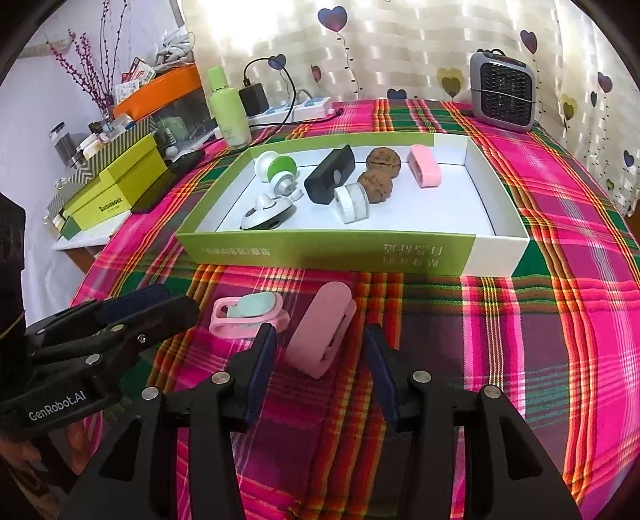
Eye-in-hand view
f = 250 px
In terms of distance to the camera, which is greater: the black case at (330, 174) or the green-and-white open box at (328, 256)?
the black case
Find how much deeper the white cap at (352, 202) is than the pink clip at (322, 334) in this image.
55 mm
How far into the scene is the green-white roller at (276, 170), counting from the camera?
216 mm
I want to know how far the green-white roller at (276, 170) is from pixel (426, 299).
172 mm
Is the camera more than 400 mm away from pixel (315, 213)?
no
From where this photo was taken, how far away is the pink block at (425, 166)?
180 mm
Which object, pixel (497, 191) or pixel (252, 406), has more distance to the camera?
pixel (497, 191)
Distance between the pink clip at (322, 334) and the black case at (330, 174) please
138 mm
